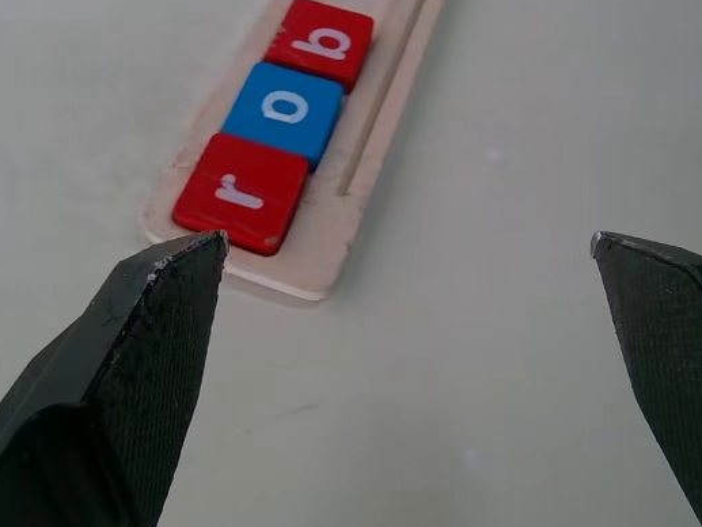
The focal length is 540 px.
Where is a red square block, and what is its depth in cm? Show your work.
Location: (322, 41)
Edges: (282, 25), (364, 56)
Size in pixels = sqrt((364 - 282)^2 + (56 - 25)^2) = 88 px
Real size ≈ 3.1 cm
Distance = focal length * real size / size in pixels = 540 * 3.1 / 88 = 19.0 cm
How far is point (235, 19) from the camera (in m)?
0.199
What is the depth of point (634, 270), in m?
0.087
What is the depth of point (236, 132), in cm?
16.5
